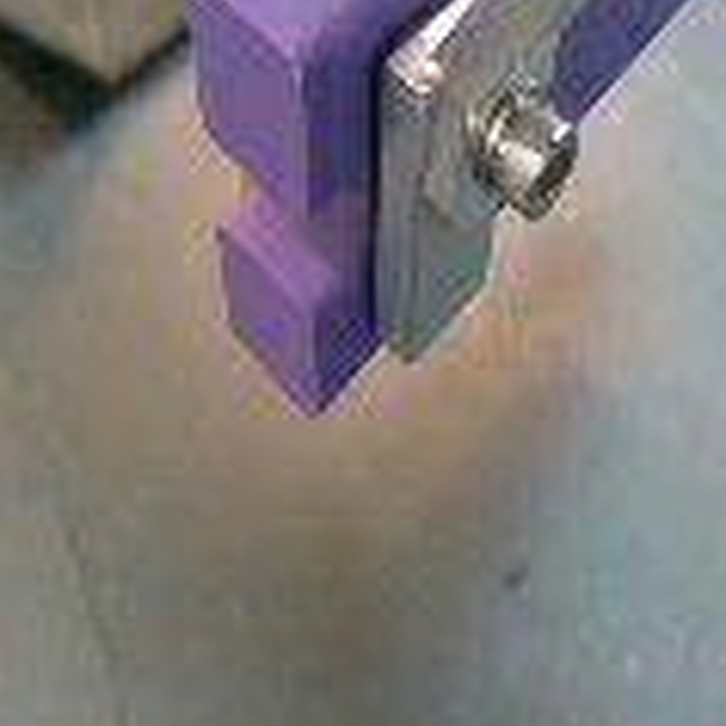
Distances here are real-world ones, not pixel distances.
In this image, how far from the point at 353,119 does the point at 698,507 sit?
4.16 inches

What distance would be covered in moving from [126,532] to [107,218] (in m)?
0.066

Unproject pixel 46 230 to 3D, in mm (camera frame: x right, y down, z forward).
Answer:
(-75, -24, 226)

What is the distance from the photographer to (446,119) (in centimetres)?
11.1

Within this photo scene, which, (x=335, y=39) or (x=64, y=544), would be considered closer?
(x=335, y=39)

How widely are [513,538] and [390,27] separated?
0.092 m

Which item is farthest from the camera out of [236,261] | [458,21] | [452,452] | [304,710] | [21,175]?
[21,175]

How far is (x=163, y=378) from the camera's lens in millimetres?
205

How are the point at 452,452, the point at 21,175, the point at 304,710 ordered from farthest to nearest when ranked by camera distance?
1. the point at 21,175
2. the point at 452,452
3. the point at 304,710

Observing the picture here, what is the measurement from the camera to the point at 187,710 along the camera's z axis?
0.170 meters

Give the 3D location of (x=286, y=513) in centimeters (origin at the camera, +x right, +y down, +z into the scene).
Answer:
(-1.5, 2.2, 18.9)

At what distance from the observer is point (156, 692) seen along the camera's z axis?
6.73 inches

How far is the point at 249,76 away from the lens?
11.7cm

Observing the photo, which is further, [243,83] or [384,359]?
[384,359]

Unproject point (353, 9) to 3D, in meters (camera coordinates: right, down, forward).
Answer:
(-0.001, -0.031, 0.114)

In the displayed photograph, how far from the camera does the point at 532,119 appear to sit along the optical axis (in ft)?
0.350

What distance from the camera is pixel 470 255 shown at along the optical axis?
13.6 centimetres

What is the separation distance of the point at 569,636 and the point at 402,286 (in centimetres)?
7.3

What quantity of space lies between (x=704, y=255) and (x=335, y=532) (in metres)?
0.098

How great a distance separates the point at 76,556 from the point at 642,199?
141 millimetres

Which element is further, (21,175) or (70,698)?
(21,175)

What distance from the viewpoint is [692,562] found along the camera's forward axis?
0.183m

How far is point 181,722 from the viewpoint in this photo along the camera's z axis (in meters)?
0.168
